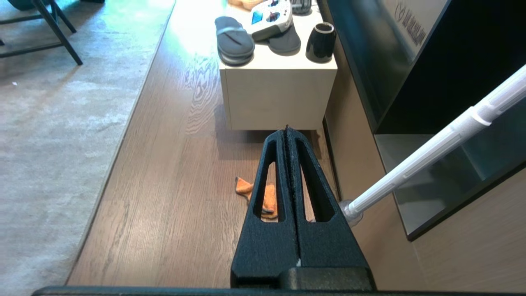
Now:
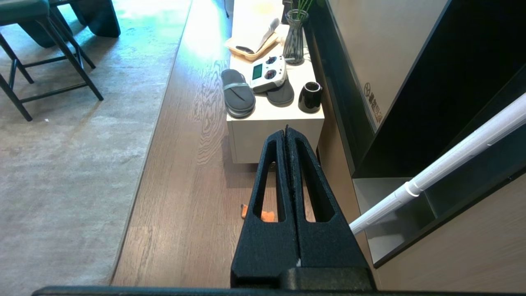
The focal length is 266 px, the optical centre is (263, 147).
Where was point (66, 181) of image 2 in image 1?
[31, 148]
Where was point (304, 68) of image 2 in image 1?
[311, 18]
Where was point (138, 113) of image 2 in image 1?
[121, 79]
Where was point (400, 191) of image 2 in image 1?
[460, 121]
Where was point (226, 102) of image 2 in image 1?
[219, 48]
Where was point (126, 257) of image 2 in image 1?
[95, 236]
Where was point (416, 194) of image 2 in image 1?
[490, 121]
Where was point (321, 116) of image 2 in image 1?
[333, 66]
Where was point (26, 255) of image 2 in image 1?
out of view
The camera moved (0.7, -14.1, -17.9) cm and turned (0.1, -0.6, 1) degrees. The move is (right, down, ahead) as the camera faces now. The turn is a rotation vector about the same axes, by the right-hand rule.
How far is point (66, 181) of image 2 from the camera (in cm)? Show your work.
In image 1: (31, 148)
Lens distortion: small
With the camera's turn undone = (31, 148) rotated by (-0.1, 0.6, -1) degrees = (36, 152)
Shift in x = 36 - 66 = -30 px
Pixels from centre = 36 - 263 = -227 px
Depth = (focal length × move right - pixels from centre × move ahead) / shift = (266 × 0.7 - (-227) × (-17.9)) / (-30) = (186.2 - 4063.3) / (-30) = -3877.1 / (-30) = 129.2 cm
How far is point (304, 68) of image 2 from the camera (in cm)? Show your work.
In image 1: (311, 18)
Lens distortion: small
With the camera's turn undone = (311, 18) rotated by (-0.1, 0.6, -1) degrees = (312, 17)
Shift in y = 17 - 68 = -51 px
Pixels from centre = 17 - 147 = -130 px
Depth = (focal length × move down - pixels from centre × move ahead) / shift = (266 × (-14.1) - (-130) × (-17.9)) / (-51) = (-3750.6 - 2327) / (-51) = -6077.6 / (-51) = 119.2 cm
